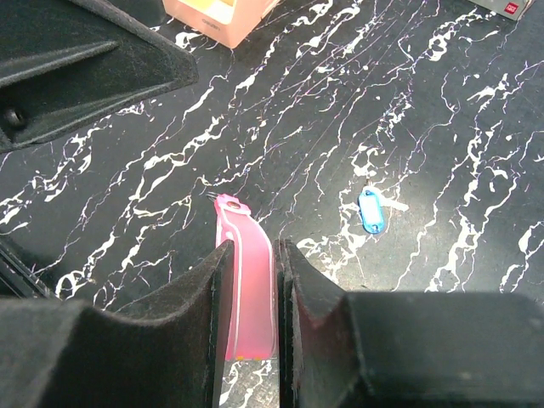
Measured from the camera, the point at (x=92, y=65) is 12.7 centimetres away.
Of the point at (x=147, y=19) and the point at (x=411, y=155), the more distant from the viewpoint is the point at (x=411, y=155).
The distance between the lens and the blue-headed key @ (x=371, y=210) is 36.5 centimetres.
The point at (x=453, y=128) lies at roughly 39.2 centimetres from the camera.
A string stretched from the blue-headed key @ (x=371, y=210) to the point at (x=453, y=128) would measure 14.6 centimetres.
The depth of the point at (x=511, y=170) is 36.8 centimetres.
